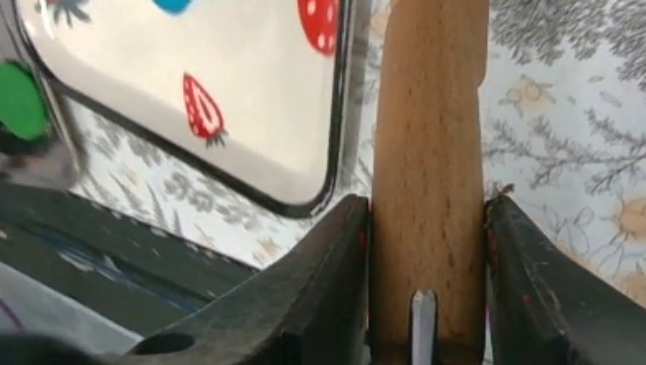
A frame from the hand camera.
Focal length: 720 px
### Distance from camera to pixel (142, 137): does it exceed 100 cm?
No

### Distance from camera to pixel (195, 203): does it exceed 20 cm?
Yes

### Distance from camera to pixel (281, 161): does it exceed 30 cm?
Yes

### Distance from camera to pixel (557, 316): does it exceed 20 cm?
No

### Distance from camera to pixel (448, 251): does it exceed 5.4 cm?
Yes

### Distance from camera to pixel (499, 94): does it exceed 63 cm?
No

